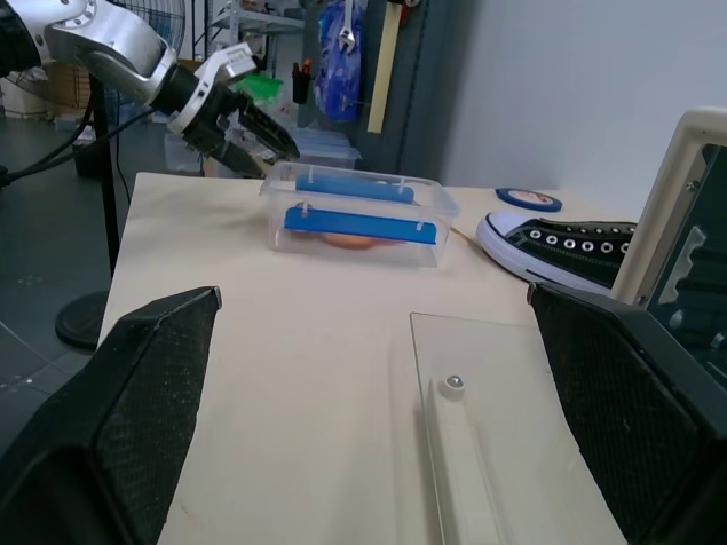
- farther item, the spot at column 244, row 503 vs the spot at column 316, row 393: spot at column 316, row 393
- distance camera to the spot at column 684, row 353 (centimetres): 6.5
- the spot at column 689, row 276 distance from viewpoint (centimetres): 29.6
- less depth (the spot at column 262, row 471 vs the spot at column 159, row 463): spot at column 159, row 463
